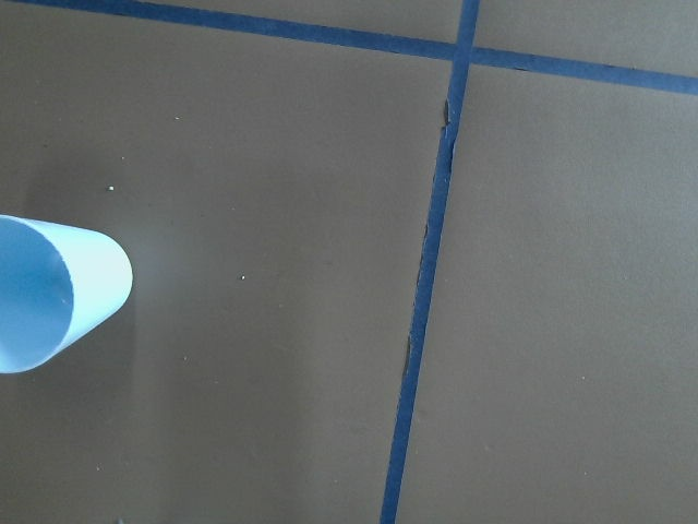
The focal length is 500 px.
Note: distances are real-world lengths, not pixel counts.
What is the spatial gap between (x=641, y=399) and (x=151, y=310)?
32.4 centimetres

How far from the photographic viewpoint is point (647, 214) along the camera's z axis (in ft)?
1.034

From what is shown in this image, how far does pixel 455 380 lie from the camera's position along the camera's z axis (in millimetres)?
328

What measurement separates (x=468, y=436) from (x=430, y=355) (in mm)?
60

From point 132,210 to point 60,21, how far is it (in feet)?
0.407

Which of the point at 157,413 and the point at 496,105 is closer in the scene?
the point at 496,105

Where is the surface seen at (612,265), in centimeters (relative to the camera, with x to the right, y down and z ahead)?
(16.6, 0.3, 31.9)

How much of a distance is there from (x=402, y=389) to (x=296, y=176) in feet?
0.504

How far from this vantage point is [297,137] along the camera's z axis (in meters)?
0.316

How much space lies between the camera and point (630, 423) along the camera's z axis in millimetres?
328

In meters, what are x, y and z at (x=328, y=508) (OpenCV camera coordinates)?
(-0.014, 0.166, 0.338)

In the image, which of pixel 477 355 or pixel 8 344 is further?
pixel 477 355

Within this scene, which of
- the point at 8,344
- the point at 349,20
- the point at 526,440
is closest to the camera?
the point at 8,344

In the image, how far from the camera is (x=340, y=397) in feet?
1.084

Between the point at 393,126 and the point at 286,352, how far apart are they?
159 millimetres

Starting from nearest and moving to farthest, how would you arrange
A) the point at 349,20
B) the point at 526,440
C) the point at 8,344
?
the point at 8,344
the point at 349,20
the point at 526,440

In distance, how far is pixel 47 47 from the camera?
31.4 cm

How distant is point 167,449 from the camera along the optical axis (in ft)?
1.102

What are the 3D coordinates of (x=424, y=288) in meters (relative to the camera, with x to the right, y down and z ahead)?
(0.048, 0.018, 0.323)

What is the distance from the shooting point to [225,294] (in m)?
0.326

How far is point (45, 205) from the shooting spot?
323 millimetres

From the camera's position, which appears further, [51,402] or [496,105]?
[51,402]

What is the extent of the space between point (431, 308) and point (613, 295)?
0.116 meters
